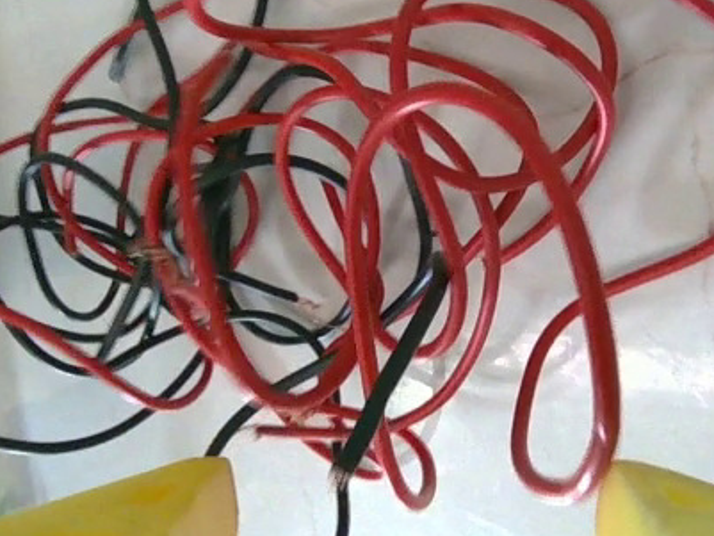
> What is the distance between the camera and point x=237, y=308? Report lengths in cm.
About 22.7 cm.
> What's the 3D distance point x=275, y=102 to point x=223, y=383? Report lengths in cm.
About 10.8 cm.
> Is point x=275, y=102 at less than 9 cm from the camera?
Nope.
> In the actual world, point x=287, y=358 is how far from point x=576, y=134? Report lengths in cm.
About 12.2 cm.
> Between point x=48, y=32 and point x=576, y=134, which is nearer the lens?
Point x=576, y=134.
